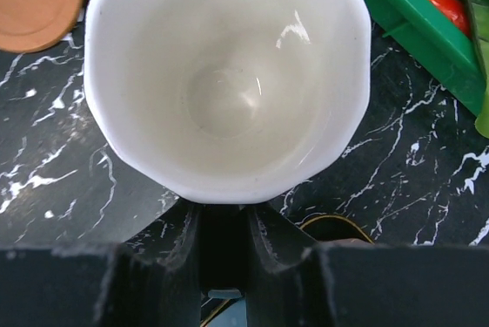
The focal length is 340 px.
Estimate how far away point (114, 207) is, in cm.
25.6
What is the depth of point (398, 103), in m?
0.268
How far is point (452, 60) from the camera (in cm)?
21.3
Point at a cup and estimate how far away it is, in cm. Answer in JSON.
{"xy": [228, 55], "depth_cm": 12.4}
